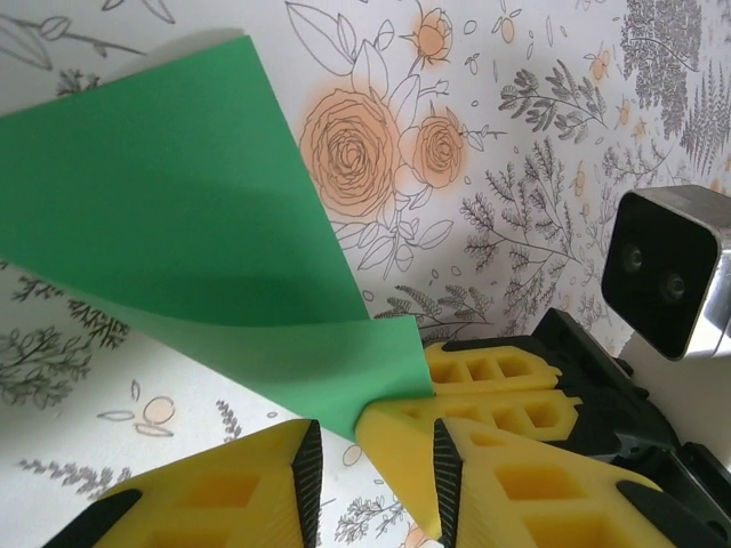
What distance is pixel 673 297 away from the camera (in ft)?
0.408

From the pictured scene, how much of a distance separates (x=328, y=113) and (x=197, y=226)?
5.2 cm

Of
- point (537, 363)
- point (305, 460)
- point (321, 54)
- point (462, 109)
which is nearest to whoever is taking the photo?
point (305, 460)

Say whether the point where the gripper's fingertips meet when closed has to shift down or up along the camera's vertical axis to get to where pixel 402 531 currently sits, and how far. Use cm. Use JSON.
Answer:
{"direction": "down", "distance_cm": 7.4}

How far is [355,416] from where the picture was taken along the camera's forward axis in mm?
138

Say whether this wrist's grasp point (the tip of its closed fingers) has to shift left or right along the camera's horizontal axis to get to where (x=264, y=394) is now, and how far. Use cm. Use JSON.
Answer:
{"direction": "left", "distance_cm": 3.2}

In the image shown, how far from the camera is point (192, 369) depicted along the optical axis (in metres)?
0.116

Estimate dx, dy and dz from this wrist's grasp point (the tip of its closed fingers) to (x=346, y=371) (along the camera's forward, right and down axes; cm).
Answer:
(3.2, -0.8, -0.7)

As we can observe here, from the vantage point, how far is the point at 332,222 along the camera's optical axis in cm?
13.8

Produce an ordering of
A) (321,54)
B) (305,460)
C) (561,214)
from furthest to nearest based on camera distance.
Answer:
(561,214), (321,54), (305,460)

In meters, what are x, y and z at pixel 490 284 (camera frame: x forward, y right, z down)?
(0.201, 0.055, 0.005)

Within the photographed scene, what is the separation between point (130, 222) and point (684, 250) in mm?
141

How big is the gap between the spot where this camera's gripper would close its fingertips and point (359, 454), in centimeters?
7.5

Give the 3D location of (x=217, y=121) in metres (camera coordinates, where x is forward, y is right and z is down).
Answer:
(0.109, -0.037, -0.038)

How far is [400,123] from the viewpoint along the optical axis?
0.496ft

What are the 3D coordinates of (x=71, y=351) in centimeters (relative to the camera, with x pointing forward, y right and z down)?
(9.7, -6.6, 1.7)

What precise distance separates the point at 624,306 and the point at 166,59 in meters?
0.149

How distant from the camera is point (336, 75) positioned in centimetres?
13.2

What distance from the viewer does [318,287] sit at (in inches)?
5.39

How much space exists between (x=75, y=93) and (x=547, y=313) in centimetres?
17.3

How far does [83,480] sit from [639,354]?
0.576 ft

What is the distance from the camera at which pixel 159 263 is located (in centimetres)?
10.5

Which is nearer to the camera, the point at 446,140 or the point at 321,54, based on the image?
the point at 321,54

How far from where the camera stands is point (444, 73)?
16.2 cm

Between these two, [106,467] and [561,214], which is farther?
[561,214]

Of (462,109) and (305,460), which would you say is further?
(462,109)

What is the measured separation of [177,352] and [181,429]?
0.021 meters
